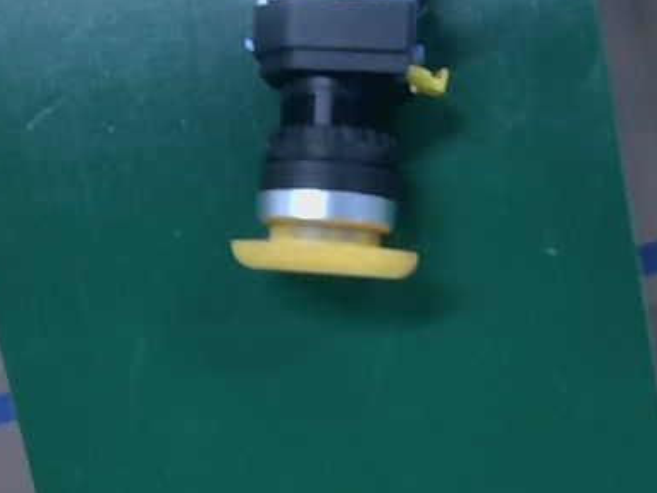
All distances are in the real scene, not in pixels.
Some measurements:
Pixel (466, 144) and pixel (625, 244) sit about 1.6 inches from each other.
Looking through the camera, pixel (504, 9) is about 6.9 inches away.
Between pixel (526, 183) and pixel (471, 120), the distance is 0.7 inches.
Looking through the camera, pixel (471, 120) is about 7.0 inches away.
